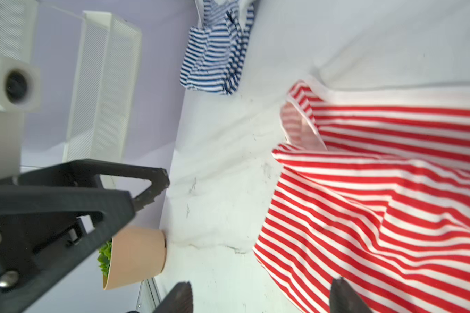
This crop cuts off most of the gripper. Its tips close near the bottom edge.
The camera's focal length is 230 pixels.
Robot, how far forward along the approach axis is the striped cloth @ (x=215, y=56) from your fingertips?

The forward distance from the fingertips along the approach axis to the striped cloth @ (x=215, y=56) is 40.1 centimeters.

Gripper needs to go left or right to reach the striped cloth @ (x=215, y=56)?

Relative to the end effector, the striped cloth @ (x=215, y=56) falls on the left.

